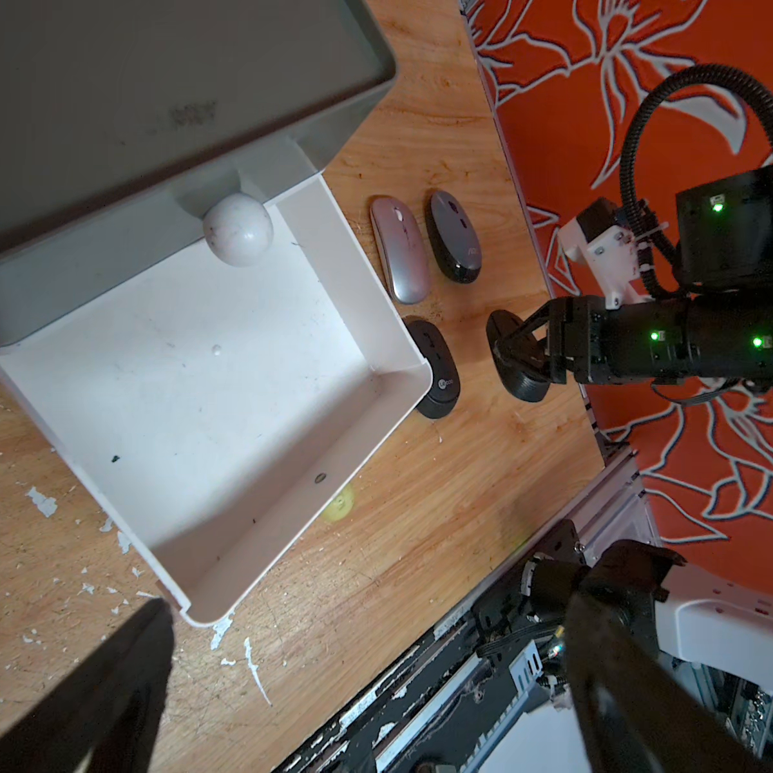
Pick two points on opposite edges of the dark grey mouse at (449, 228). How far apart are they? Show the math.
True size ~ 10.9 cm
Edge pixels: (435, 190), (469, 282)
Size in the image = sqrt((469 - 435)**2 + (282 - 190)**2) = 98 px
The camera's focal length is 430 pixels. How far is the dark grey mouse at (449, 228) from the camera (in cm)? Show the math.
Distance = focal length * true size / size in the image = 430 * 10.9 / 98 = 47.8 cm
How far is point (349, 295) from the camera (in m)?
0.318
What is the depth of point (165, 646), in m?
0.093
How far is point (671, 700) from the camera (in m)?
0.067
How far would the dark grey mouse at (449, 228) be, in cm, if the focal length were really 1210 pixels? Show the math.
Distance = focal length * true size / size in the image = 1210 * 10.9 / 98 = 134.6 cm
